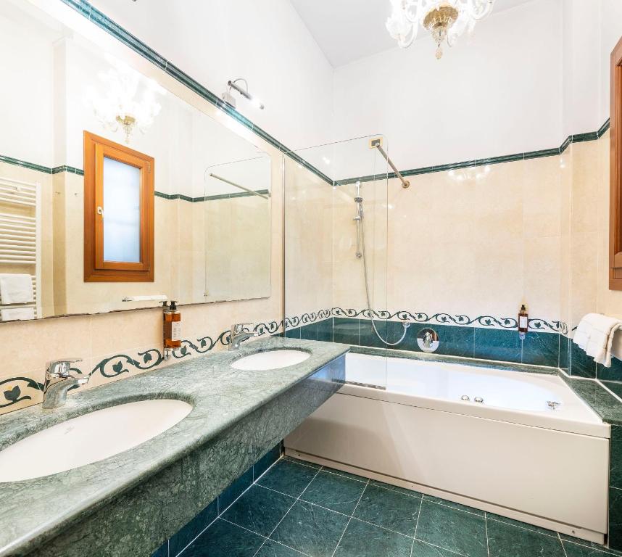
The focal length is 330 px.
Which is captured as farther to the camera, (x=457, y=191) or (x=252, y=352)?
(x=457, y=191)

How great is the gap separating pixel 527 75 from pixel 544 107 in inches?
10.5

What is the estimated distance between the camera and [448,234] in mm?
2557

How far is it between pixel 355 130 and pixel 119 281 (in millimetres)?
2413

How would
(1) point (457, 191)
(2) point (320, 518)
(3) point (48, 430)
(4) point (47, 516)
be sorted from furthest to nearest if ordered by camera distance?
(1) point (457, 191) > (2) point (320, 518) > (3) point (48, 430) > (4) point (47, 516)

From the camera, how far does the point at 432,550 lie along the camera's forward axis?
4.71ft

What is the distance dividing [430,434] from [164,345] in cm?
145

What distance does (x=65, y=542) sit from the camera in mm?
507

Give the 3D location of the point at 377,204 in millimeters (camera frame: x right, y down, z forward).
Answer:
(504, -564, 2469)

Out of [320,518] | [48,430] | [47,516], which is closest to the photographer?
[47,516]

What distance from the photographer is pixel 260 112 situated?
200cm

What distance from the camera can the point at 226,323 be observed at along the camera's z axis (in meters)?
1.72

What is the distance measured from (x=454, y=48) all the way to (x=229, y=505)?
3.45m

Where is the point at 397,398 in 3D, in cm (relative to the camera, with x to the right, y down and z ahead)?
(49, 68, 185)

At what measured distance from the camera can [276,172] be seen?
7.14 feet

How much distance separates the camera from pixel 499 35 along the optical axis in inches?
93.7

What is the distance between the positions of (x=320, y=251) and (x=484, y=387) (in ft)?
5.04

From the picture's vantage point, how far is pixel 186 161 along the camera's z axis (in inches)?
58.2

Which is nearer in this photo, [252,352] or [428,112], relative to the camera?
[252,352]

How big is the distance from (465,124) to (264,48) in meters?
1.55

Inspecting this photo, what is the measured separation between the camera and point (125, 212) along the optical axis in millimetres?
1213

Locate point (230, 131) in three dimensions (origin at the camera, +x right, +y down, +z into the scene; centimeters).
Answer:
(-43, -79, 174)
